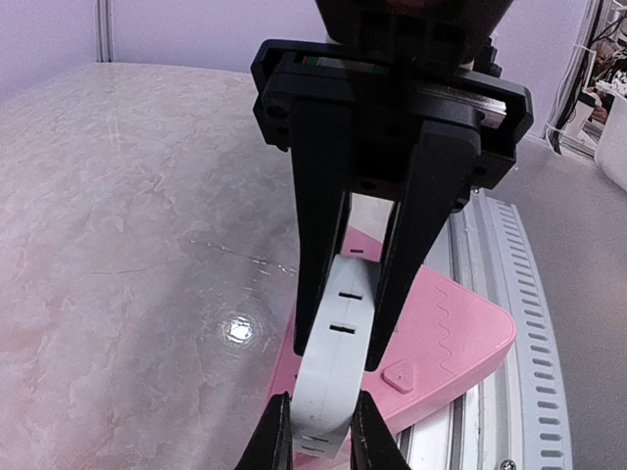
Q1. How far is the pink socket block in front of your fingers, counting only the direction they point?
A1. Around 4.5 cm

Q2. Can you see if the pink socket block is left of the fingertips?
A2. No

